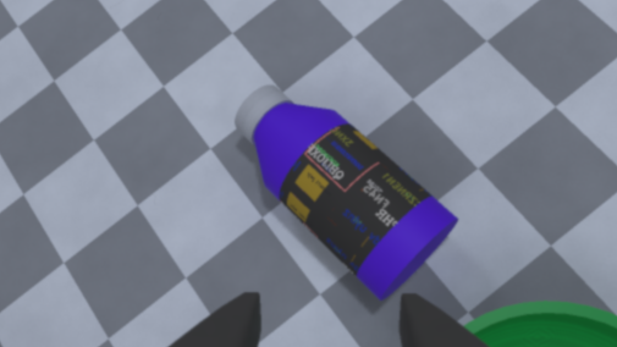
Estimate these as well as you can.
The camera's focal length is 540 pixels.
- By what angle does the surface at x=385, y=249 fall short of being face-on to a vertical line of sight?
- About 22°.
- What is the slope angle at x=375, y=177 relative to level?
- About 24°.
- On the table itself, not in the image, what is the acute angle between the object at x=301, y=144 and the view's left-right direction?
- About 46°.
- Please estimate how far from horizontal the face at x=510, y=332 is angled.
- About 56°.
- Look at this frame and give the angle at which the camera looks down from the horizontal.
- About 69°.
